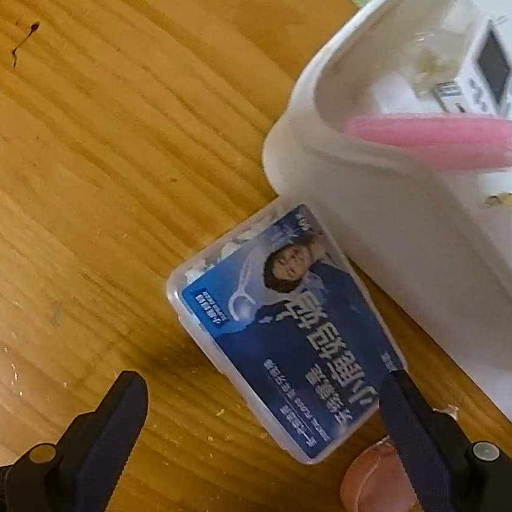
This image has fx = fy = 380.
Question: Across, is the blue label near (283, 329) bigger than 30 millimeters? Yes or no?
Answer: yes

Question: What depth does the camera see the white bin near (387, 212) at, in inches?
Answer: 4.2 inches

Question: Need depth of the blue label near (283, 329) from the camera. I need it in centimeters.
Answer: 12.4 centimeters

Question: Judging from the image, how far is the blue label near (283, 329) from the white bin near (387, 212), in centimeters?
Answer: 5.1 centimeters

